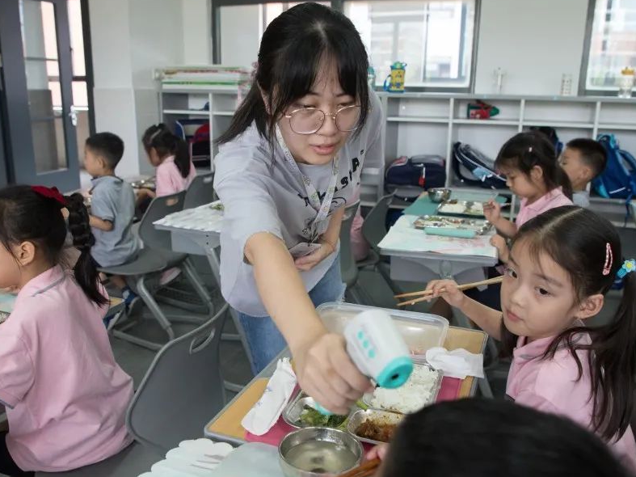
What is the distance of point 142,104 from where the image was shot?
4.92 metres

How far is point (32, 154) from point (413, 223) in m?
4.05

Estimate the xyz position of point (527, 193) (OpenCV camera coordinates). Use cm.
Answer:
(99, -21, 275)

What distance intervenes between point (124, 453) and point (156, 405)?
26 cm

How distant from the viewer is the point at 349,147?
1405mm

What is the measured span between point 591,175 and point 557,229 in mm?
2398

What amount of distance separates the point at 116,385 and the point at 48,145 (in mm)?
4896

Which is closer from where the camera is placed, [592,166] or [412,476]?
[412,476]

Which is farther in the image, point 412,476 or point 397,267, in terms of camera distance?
point 397,267

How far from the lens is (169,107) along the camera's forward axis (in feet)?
17.4

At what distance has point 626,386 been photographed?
121cm

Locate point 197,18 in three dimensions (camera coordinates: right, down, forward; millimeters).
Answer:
(-1140, -2074, 5468)

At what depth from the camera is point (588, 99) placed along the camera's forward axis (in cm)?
425

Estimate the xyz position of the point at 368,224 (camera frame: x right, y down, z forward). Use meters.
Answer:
(0.29, -0.08, 3.37)

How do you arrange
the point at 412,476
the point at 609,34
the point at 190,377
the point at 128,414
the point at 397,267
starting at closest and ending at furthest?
the point at 412,476 → the point at 128,414 → the point at 190,377 → the point at 397,267 → the point at 609,34

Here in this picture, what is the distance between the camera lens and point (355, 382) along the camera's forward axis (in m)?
0.57

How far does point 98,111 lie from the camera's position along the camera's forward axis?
492cm

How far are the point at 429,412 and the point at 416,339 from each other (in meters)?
1.01

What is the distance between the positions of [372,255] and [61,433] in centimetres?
233

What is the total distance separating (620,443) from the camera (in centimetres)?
120

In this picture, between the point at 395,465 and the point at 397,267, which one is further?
the point at 397,267

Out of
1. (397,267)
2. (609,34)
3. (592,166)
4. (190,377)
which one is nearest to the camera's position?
(190,377)

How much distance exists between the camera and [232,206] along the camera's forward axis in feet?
3.37
